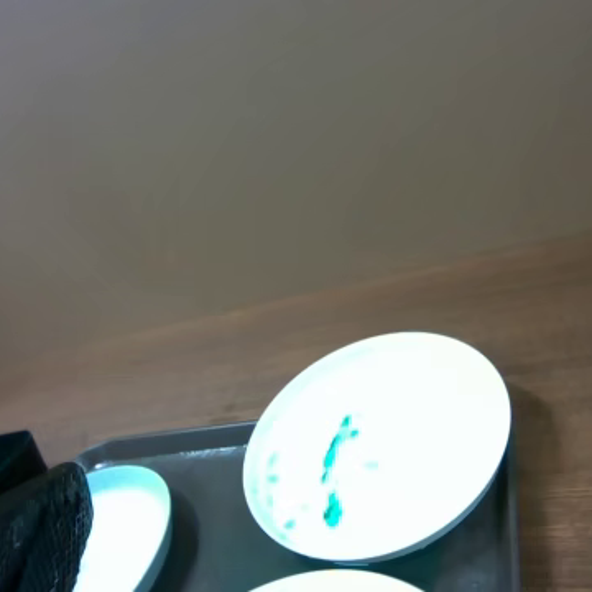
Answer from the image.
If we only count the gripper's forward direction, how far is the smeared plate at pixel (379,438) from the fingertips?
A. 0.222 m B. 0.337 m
A
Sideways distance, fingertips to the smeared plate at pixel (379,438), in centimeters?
2.0 cm to the right
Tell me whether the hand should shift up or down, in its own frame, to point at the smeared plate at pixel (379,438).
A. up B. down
B
